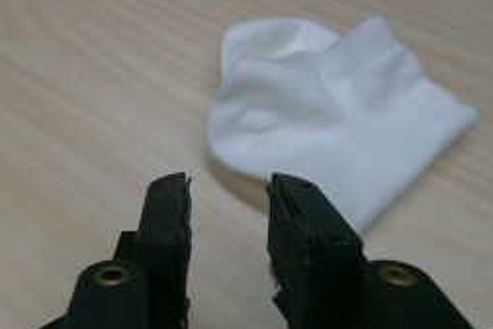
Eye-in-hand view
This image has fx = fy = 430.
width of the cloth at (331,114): 101 mm
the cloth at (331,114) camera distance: 167 mm
